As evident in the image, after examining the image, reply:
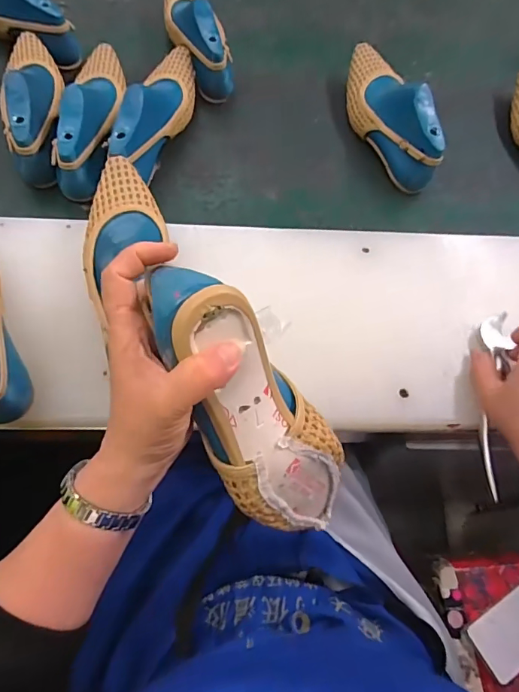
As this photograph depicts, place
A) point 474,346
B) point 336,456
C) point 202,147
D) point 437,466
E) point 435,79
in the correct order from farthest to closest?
point 437,466 > point 435,79 > point 202,147 > point 474,346 > point 336,456

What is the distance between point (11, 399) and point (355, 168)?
20.71 inches

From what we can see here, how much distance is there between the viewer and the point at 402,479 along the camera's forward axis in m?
1.151

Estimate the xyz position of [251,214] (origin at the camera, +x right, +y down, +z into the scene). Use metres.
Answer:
(-0.011, -0.175, 0.593)

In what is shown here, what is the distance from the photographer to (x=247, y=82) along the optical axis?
684 millimetres

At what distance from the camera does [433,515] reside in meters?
1.118

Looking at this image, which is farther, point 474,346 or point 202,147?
point 202,147

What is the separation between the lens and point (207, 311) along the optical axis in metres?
0.233

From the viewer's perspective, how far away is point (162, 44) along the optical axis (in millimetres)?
719

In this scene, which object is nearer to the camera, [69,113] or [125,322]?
[125,322]

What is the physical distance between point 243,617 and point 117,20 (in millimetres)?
874

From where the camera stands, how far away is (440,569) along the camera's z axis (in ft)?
2.016

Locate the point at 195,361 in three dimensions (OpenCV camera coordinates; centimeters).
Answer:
(-3.4, 0.8, 23.2)

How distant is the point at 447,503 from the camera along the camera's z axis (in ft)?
3.630

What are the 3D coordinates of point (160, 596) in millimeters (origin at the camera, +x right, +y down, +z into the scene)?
(-96, 243, 431)

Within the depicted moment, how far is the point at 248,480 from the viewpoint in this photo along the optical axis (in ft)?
0.940

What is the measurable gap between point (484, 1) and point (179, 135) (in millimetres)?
673

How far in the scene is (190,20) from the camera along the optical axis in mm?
623

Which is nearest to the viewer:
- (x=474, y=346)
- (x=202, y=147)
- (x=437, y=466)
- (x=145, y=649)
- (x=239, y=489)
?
(x=239, y=489)

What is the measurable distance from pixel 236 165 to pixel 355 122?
188 millimetres

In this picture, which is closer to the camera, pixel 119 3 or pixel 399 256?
pixel 399 256

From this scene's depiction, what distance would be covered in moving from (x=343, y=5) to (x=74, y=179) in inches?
23.92

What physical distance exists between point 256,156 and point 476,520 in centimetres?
93.3
